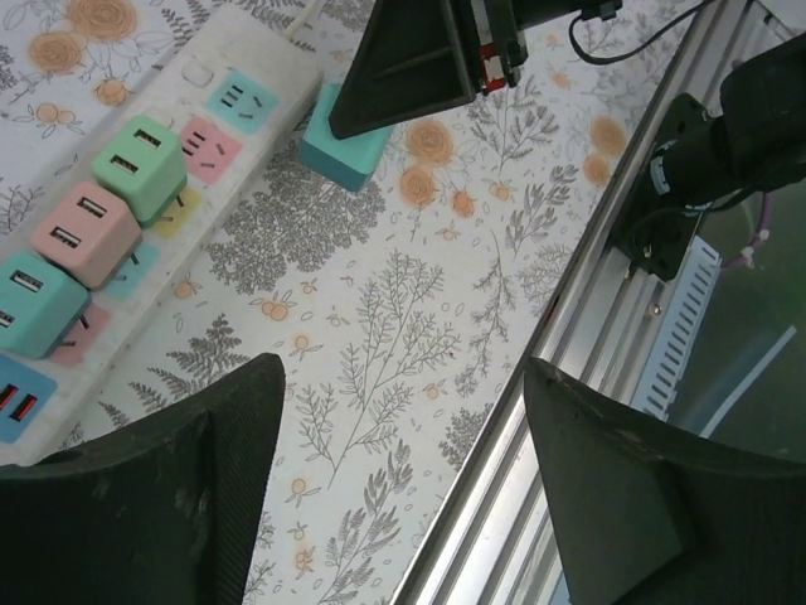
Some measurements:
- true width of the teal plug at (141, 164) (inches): 1.6
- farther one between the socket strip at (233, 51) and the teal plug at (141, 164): socket strip
